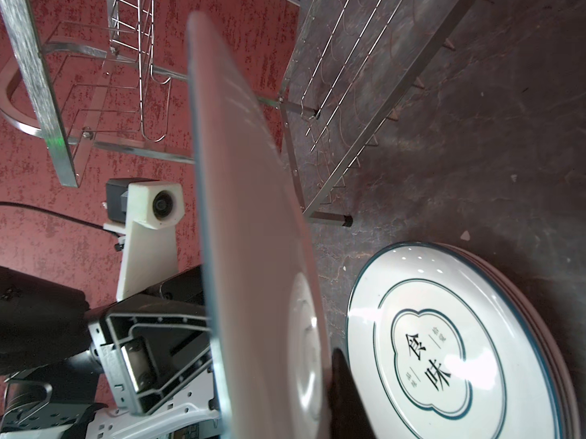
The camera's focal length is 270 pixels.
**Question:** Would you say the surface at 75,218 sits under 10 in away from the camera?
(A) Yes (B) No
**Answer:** B

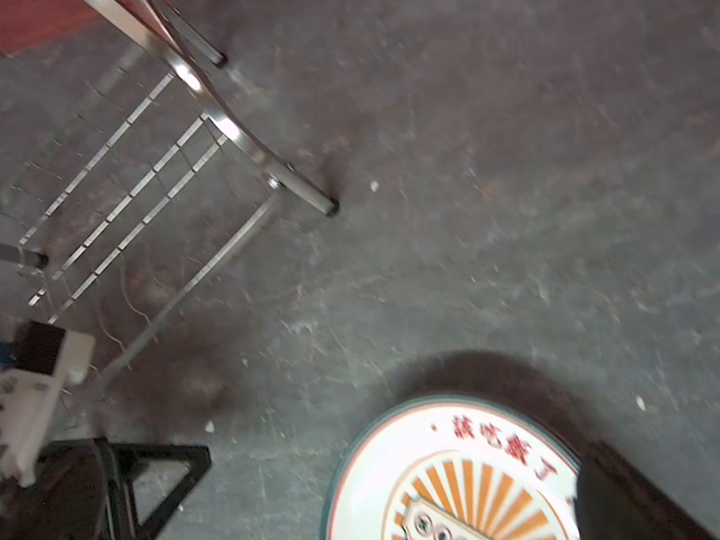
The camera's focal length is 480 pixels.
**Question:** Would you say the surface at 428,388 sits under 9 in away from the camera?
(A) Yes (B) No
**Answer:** B

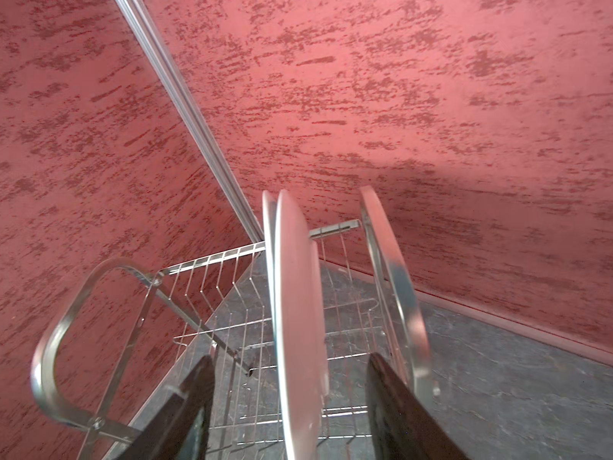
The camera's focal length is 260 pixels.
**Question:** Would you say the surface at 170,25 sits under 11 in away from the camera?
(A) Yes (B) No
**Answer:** B

